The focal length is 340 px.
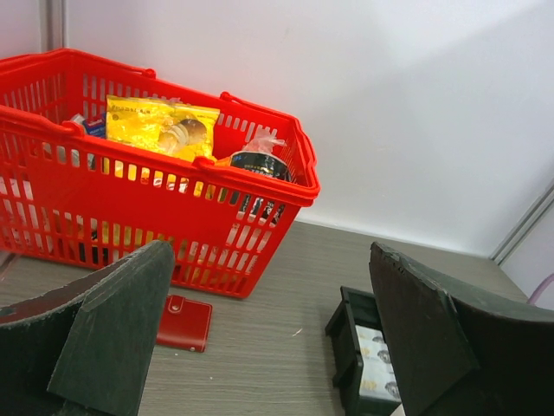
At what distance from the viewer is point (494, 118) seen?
773mm

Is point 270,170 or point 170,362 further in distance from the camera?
point 270,170

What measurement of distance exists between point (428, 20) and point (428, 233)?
0.533 m

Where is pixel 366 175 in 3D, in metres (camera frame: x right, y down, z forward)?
(0.212, -0.082, 0.814)

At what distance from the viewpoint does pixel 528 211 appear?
0.933 m

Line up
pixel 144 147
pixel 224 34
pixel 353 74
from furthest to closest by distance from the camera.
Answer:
pixel 353 74, pixel 224 34, pixel 144 147

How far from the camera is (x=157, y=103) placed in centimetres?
54.0

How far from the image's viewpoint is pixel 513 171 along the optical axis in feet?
2.812

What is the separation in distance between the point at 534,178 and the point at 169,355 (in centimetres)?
96.1

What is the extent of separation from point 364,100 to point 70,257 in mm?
615

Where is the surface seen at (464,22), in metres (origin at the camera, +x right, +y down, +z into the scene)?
(0.365, -0.367, 0.657)

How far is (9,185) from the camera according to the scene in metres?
0.412

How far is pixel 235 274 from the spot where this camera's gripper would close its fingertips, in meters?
0.377

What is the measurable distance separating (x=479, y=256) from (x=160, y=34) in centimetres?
98.2

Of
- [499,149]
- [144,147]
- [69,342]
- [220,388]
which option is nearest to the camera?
[69,342]

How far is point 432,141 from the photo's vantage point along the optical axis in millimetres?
786

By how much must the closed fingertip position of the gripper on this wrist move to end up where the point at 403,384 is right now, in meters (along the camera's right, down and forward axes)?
(0.045, 0.040, -0.038)

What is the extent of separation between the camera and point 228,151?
688 millimetres

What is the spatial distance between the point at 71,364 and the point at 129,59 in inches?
26.48

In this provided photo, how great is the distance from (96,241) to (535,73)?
3.003 feet

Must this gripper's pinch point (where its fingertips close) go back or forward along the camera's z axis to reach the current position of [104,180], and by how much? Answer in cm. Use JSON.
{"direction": "forward", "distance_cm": 25.9}

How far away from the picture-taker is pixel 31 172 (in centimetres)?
40.0

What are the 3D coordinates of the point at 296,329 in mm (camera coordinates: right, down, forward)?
(29, 190, 538)

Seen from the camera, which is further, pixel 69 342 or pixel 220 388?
pixel 220 388

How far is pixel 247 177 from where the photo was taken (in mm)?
396

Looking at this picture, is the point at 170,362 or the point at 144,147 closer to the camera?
the point at 170,362

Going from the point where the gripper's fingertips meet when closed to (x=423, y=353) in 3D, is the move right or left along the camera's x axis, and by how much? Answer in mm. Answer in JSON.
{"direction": "right", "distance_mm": 45}
